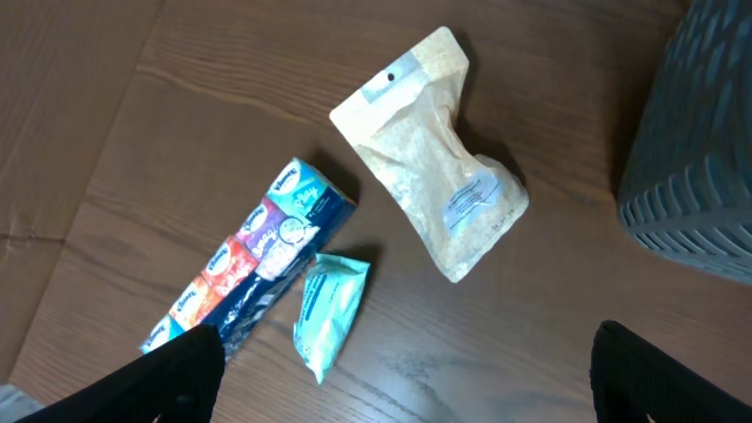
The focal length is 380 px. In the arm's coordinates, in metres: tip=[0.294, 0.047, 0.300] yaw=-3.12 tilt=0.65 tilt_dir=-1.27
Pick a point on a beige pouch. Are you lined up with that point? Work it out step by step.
Beige pouch: pixel (461, 195)
Spot straight below the gripper: (439, 292)
Offset right in the image ≈ 0.025 m
Offset up in the image ≈ 0.091 m
Image right, in the arm's axes = (cos(yaw), sin(yaw)) = (cos(-3.12), sin(-3.12)) = (-1.000, -0.022)
Image up, in the arm's axes = (-sin(yaw), cos(yaw)) = (0.022, -1.000)
Move = offset right · image right + offset up · image up = 0.025 · (-1.000, -0.022) + 0.091 · (0.022, -1.000) = (-0.023, -0.092) m
Goal = tip + move = (0.294, 0.047) + (-0.023, -0.092) = (0.271, -0.045) m
Distance to move = √((-0.023)² + (-0.092)²) = 0.095 m
Lined up (within 0.02 m)? 0.095 ≥ 0.02, so no
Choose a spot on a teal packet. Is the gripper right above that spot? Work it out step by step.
Teal packet: pixel (335, 277)
Spot straight below the gripper: (439, 292)
Offset right in the image ≈ -0.097 m
Offset up in the image ≈ 0.014 m
Image right, in the arm's axes = (cos(yaw), sin(yaw)) = (cos(-3.12), sin(-3.12)) = (-1.000, -0.022)
Image up, in the arm's axes = (-sin(yaw), cos(yaw)) = (0.022, -1.000)
Move = offset right · image right + offset up · image up = -0.097 · (-1.000, -0.022) + 0.014 · (0.022, -1.000) = (0.097, -0.012) m
Goal = tip + move = (0.294, 0.047) + (0.097, -0.012) = (0.391, 0.035) m
Distance to move = √(0.097² + (-0.012)²) = 0.098 m
Lined up (within 0.02 m)? 0.098 ≥ 0.02, so no
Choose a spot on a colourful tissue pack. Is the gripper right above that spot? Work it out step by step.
Colourful tissue pack: pixel (260, 260)
Spot straight below the gripper: (439, 292)
Offset right in the image ≈ -0.173 m
Offset up in the image ≈ 0.032 m
Image right, in the arm's axes = (cos(yaw), sin(yaw)) = (cos(-3.12), sin(-3.12)) = (-1.000, -0.022)
Image up, in the arm's axes = (-sin(yaw), cos(yaw)) = (0.022, -1.000)
Move = offset right · image right + offset up · image up = -0.173 · (-1.000, -0.022) + 0.032 · (0.022, -1.000) = (0.174, -0.028) m
Goal = tip + move = (0.294, 0.047) + (0.174, -0.028) = (0.468, 0.019) m
Distance to move = √(0.174² + (-0.028)²) = 0.176 m
Lined up (within 0.02 m)? 0.176 ≥ 0.02, so no
